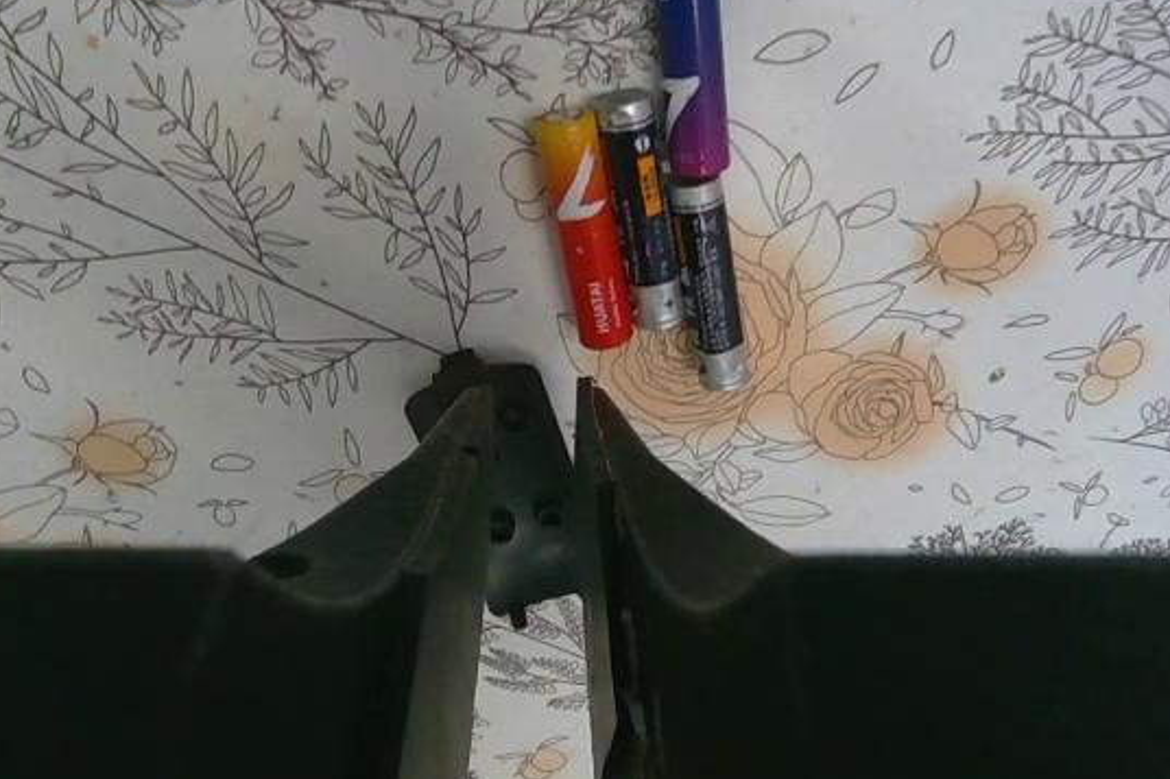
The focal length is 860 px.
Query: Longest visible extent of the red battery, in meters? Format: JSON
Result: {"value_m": 0.043}
